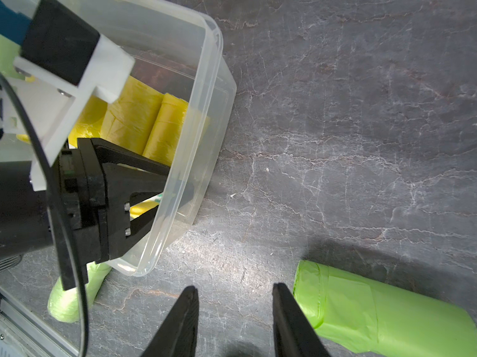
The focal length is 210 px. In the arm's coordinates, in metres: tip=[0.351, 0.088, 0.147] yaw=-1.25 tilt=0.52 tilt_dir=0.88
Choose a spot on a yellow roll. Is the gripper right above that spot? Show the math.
Yellow roll: pixel (159, 151)
Spot straight below the gripper: (272, 229)
Offset right in the picture ≈ -0.115 m
Offset up in the picture ≈ 0.077 m
Picture right, in the arm's axes = (cos(yaw), sin(yaw)) = (cos(-1.25), sin(-1.25)) = (0.315, -0.949)
Picture up, in the arm's axes = (-sin(yaw), cos(yaw)) = (0.949, 0.315)
Move = offset right × picture right + offset up × picture up = -0.115 × (0.315, -0.949) + 0.077 × (0.949, 0.315) = (0.037, 0.133) m
Goal = tip + move = (0.351, 0.088) + (0.037, 0.133) = (0.388, 0.221) m
Distance to move = √(0.037² + 0.133²) = 0.138 m
Lined up (within 0.02 m)? 0.138 ≥ 0.02, so no
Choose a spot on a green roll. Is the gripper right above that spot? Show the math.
Green roll: pixel (373, 317)
Spot straight below the gripper: (272, 229)
Offset right in the picture ≈ 0.084 m
Offset up in the picture ≈ -0.049 m
Picture right, in the arm's axes = (cos(yaw), sin(yaw)) = (cos(-1.25), sin(-1.25)) = (0.315, -0.949)
Picture up, in the arm's axes = (-sin(yaw), cos(yaw)) = (0.949, 0.315)
Move = offset right × picture right + offset up × picture up = 0.084 × (0.315, -0.949) + (-0.049) × (0.949, 0.315) = (-0.020, -0.095) m
Goal = tip + move = (0.351, 0.088) + (-0.020, -0.095) = (0.331, -0.007) m
Distance to move = √((-0.020)² + (-0.095)²) = 0.097 m
Lined up (within 0.02 m)? 0.097 ≥ 0.02, so no
